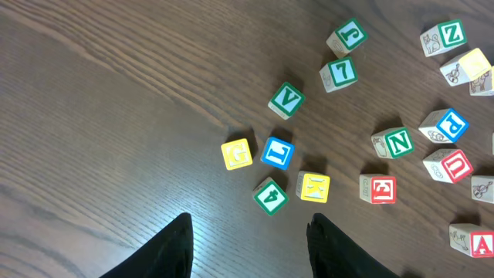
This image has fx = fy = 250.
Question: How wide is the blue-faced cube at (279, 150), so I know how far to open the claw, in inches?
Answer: 1.3 in

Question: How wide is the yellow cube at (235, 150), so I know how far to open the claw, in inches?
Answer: 1.2 in

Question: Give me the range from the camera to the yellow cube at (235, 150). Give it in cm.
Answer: 28.3 cm

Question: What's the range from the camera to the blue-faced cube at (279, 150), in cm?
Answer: 28.4 cm

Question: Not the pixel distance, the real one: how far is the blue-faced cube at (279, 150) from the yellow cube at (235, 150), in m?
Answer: 0.049 m

